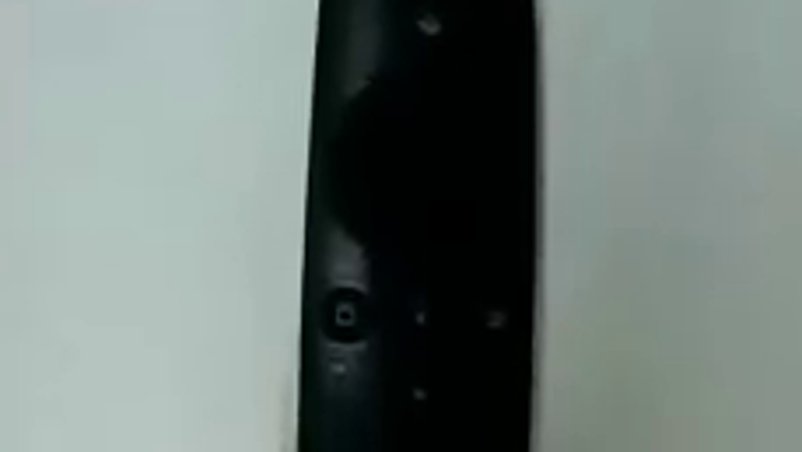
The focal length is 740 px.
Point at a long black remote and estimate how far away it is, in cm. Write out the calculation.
Pixel: (422, 120)
Edges: (304, 347), (535, 356)
Apparent span = √((535 - 304)² + (356 - 347)²) = 231 px
Real span ≈ 3.4 cm
Distance = focal length × real span / apparent span = 740 × 3.4 / 231 = 10.9 cm
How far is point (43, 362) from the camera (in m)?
0.12
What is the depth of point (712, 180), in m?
0.13
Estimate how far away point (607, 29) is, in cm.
13.3
